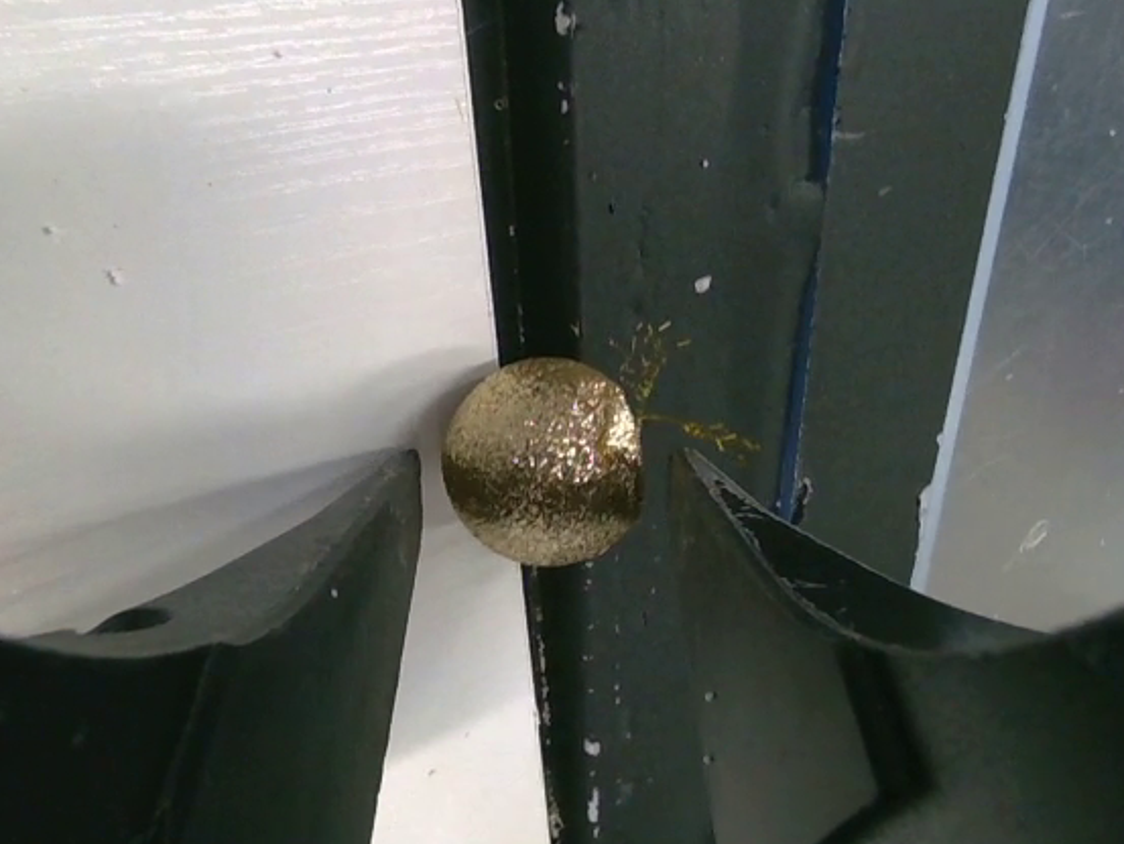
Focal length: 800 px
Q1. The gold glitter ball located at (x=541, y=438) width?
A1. 3.6 cm

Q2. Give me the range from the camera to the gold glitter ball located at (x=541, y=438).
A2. 13.9 cm

